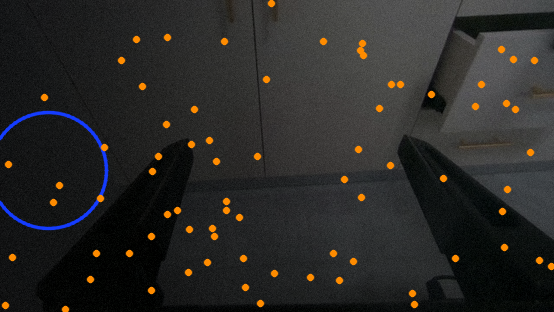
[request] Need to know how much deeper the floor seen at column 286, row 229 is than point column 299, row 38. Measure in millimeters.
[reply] About 317 mm further away.
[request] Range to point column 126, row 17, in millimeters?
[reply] Point column 126, row 17 sits about 536 mm away.
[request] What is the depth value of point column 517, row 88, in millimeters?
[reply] Around 622 mm.
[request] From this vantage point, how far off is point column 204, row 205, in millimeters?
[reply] Roughly 976 mm.
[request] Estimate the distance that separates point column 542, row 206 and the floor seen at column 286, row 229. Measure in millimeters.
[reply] Somewhere around 864 mm.
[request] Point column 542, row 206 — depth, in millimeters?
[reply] It's about 926 mm away.
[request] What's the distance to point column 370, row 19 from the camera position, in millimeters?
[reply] Somewhere near 571 mm.
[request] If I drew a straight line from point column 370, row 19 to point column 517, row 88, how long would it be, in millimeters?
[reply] Close to 377 mm.
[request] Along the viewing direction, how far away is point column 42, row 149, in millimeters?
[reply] Approximately 569 mm.
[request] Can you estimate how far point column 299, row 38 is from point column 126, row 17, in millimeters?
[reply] Just about 344 mm.
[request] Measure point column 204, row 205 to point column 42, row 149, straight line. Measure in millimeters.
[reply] Straight line: 503 mm.
